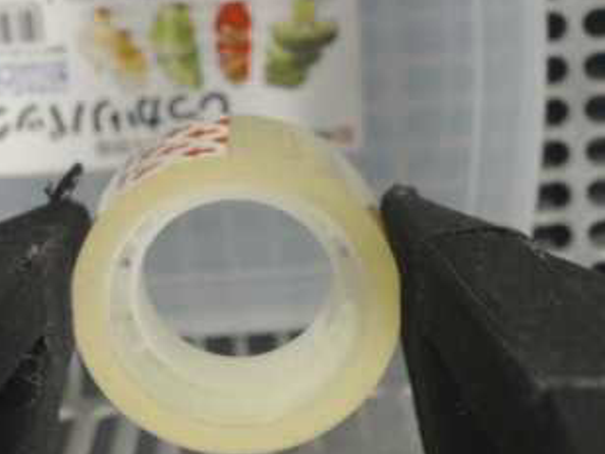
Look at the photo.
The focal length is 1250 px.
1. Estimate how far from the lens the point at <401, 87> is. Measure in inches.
around 13.1 inches
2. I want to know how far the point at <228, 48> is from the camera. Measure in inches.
around 12.9 inches
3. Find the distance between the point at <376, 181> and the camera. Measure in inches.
around 13.4 inches
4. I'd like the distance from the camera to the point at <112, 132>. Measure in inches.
around 13.2 inches
